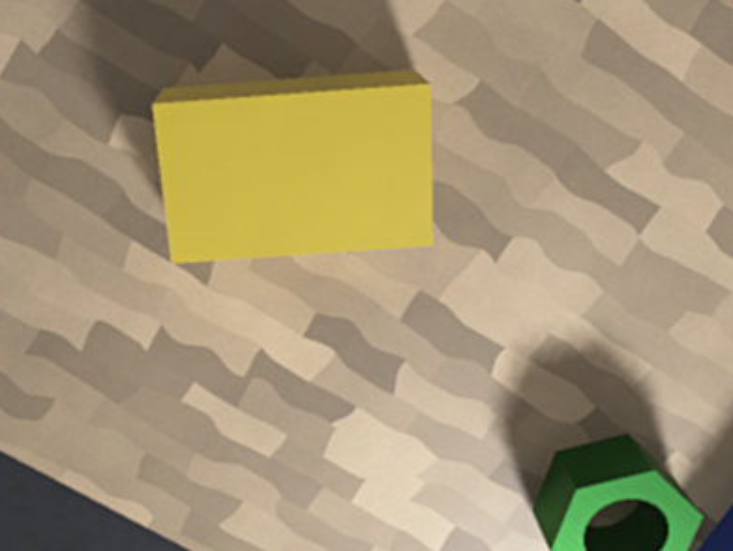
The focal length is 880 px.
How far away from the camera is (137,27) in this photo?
22.1cm

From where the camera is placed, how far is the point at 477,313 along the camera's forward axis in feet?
0.851

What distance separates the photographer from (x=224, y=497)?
0.274 m

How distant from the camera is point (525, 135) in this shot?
0.793ft

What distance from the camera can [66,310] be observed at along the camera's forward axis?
24.7 cm

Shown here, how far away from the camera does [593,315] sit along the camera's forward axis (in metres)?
0.263

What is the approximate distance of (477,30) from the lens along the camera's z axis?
0.756 ft

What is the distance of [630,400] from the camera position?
27.5cm
